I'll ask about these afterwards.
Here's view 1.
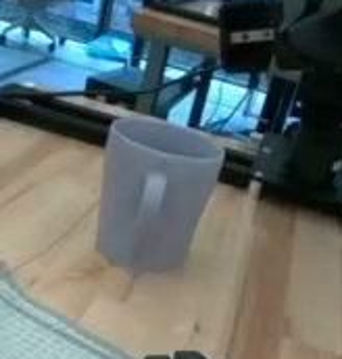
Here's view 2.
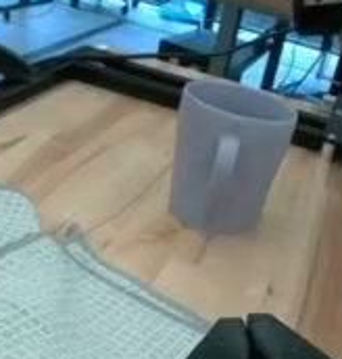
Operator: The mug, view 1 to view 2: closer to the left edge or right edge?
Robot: right edge
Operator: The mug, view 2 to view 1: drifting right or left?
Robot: left
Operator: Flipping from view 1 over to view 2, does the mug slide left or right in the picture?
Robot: right
